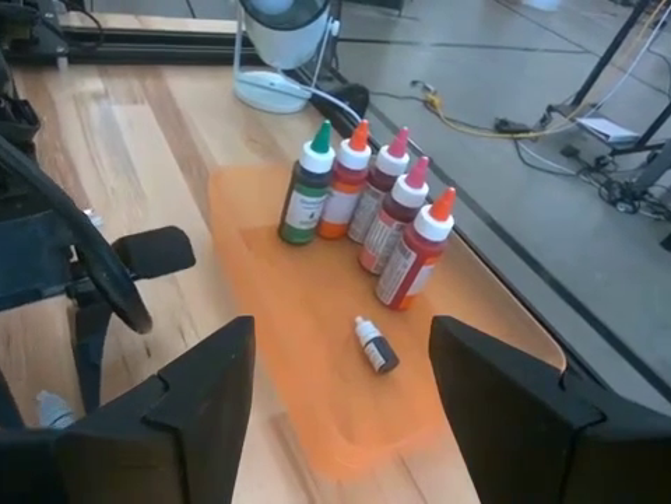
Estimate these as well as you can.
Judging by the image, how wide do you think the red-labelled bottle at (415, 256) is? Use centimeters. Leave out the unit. 3.0
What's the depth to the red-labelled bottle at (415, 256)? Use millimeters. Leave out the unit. 355
